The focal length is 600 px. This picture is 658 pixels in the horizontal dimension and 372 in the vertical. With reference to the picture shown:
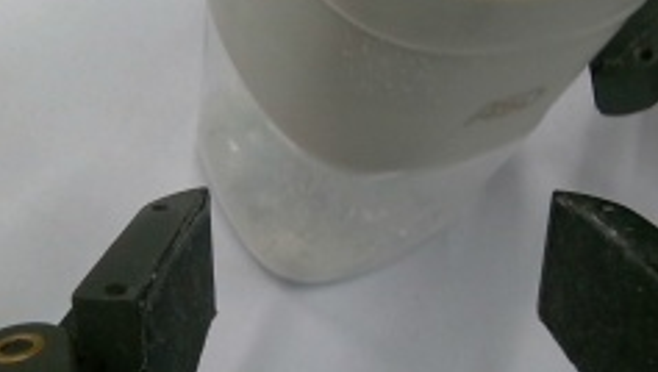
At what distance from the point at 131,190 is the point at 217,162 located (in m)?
0.028

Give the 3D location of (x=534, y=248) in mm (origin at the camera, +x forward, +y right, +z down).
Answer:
(201, 69, 21)

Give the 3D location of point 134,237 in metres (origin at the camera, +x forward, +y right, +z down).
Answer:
(0.088, -0.029, 0.008)

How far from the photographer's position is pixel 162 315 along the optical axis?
7.7 centimetres

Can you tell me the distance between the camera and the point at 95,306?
7.0 centimetres

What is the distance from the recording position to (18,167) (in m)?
0.176

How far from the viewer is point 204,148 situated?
19.3cm

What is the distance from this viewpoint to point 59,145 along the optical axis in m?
0.182

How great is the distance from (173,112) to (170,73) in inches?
0.63

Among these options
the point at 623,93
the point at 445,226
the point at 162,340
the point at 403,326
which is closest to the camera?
the point at 162,340

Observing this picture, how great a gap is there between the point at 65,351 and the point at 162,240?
0.023 meters

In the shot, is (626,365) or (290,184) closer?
(626,365)

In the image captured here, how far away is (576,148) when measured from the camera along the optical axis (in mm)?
227

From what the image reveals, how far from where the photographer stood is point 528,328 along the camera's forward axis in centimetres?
18.6

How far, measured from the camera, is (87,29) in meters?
0.206

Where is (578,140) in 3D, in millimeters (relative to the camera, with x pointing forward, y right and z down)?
(229, 94, -17)

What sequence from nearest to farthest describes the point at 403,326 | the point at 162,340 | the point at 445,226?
the point at 162,340 → the point at 403,326 → the point at 445,226

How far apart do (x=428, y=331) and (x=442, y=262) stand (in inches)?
0.94

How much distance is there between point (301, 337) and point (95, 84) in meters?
0.105

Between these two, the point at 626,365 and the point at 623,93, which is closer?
the point at 626,365

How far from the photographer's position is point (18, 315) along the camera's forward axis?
0.155 metres

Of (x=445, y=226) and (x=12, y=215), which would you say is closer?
(x=12, y=215)

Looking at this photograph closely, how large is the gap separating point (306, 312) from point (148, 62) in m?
0.100
